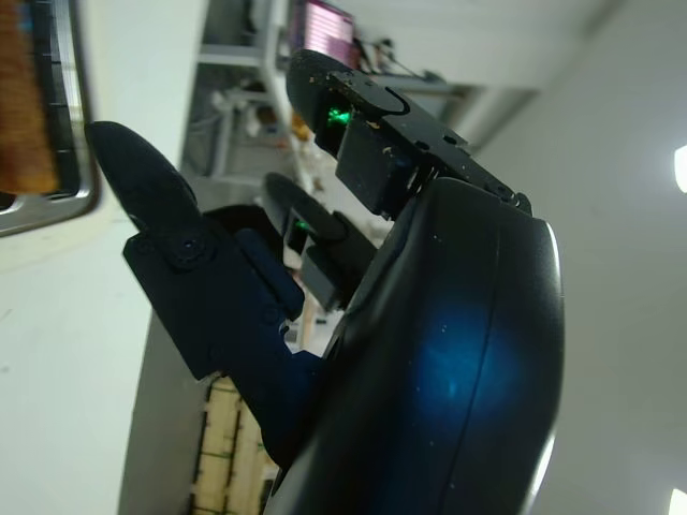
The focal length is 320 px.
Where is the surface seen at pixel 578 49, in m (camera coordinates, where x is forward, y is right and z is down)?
(3.313, 2.584, -2.122)

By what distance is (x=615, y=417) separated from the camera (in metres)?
2.549

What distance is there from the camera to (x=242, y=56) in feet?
4.003

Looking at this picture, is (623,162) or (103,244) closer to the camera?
(103,244)

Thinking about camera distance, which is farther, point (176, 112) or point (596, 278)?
point (596, 278)

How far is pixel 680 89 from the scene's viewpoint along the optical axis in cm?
248.7

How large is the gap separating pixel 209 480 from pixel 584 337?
139.02 inches

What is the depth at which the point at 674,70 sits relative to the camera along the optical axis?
2.523m

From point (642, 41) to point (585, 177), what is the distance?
4.142ft

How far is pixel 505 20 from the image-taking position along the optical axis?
9.927 ft

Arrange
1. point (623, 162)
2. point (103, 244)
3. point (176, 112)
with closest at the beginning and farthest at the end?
point (103, 244), point (176, 112), point (623, 162)

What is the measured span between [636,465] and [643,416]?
1.227 feet

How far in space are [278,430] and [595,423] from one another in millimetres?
3704

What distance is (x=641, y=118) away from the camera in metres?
2.744

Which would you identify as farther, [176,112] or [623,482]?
[623,482]

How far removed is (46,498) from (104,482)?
14.2 centimetres

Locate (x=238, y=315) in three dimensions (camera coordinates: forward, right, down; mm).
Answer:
(74, -21, 15)

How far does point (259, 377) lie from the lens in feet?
0.230

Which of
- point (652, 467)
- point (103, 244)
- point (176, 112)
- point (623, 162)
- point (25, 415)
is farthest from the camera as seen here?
point (623, 162)

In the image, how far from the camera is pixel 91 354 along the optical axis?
1.398 feet

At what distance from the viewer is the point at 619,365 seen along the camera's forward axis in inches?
102.05

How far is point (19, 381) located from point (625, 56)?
14.636 ft

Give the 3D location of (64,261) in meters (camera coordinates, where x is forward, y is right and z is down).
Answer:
(0.362, -0.302, 0.011)
